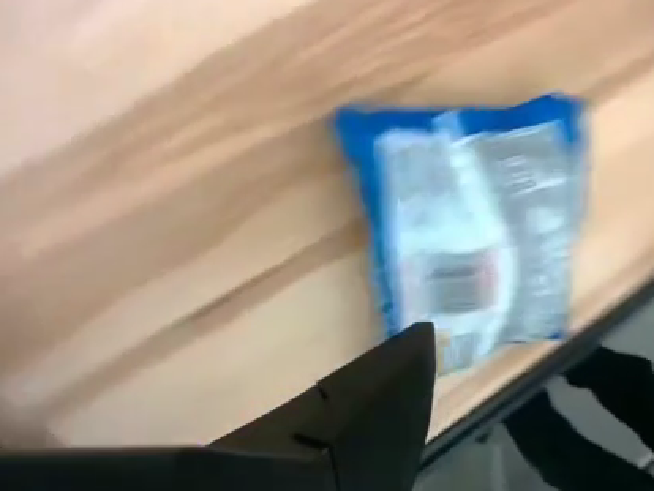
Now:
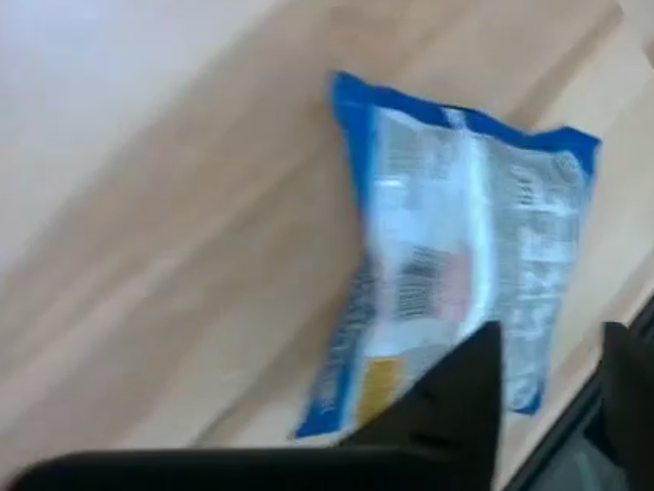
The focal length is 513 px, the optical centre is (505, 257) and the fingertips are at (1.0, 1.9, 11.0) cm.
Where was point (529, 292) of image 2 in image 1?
[540, 261]
